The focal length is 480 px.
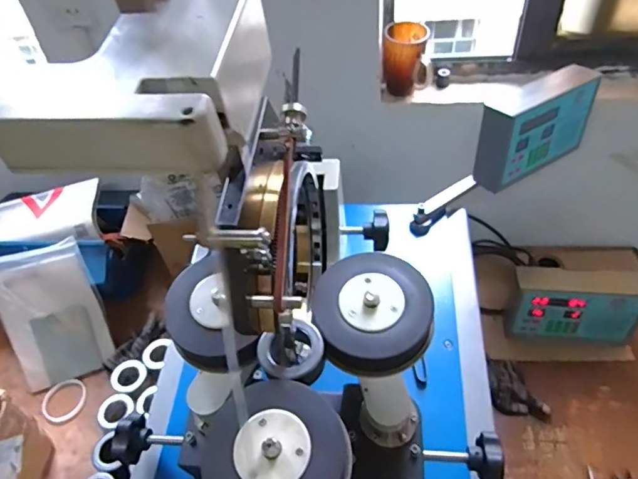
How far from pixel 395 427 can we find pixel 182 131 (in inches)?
17.89

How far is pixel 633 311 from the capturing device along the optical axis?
0.859 m

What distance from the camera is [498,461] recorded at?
55.0cm

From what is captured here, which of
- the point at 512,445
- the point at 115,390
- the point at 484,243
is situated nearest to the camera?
the point at 512,445

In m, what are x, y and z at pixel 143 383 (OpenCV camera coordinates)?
(-0.341, 0.279, 0.929)

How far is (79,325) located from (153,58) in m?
0.885

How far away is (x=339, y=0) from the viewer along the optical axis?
814mm

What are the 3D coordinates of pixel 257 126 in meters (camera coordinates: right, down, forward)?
(-0.061, -0.111, 0.471)

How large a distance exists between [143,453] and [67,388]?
41.0 centimetres

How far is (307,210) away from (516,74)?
0.568 meters

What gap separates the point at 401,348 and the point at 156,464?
395mm

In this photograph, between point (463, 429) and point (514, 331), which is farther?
point (514, 331)

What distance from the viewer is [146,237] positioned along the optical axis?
3.268 ft

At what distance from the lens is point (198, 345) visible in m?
0.531

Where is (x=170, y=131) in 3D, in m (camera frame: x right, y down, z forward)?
(-0.064, -0.046, 0.207)

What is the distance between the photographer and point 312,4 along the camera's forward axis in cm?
80.8

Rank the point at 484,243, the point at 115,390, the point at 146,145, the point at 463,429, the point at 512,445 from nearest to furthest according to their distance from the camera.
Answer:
the point at 146,145
the point at 463,429
the point at 512,445
the point at 115,390
the point at 484,243

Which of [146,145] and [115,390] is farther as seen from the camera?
[115,390]

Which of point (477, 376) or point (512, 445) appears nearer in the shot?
point (477, 376)

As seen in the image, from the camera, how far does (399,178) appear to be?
101.9cm

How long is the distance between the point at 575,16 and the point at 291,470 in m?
0.904

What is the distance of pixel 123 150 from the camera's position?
0.224m

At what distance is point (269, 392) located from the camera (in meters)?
0.480
